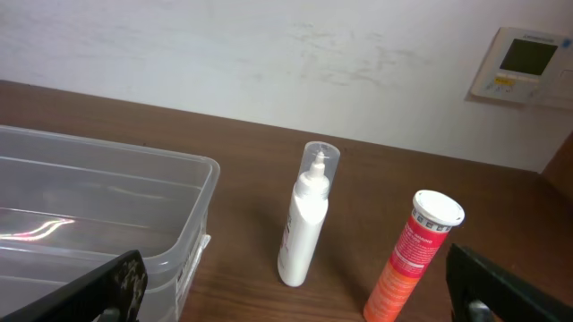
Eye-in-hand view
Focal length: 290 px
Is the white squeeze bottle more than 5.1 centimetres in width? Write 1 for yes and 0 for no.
0
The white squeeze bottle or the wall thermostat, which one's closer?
The white squeeze bottle.
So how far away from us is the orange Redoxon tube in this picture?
Approximately 19.4 centimetres.
